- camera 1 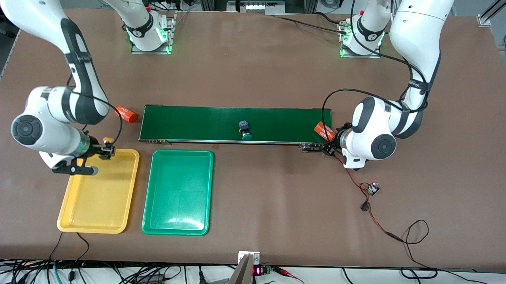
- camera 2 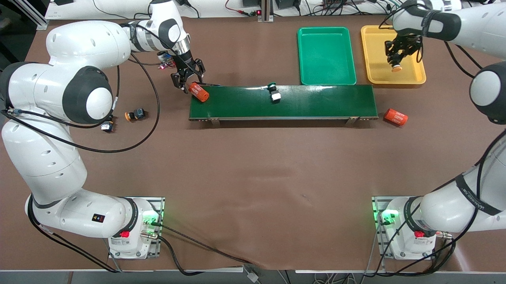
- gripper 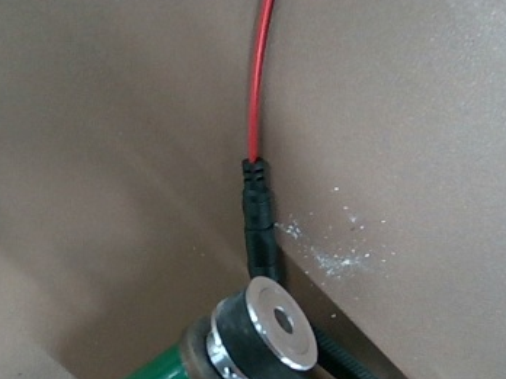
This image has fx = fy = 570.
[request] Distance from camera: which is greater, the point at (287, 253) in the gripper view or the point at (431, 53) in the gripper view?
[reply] The point at (287, 253) in the gripper view
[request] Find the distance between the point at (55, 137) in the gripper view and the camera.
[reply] About 201 millimeters
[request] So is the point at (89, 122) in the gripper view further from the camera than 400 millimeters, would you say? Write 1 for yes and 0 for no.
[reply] 0
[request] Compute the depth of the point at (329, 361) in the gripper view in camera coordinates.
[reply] About 176 millimeters
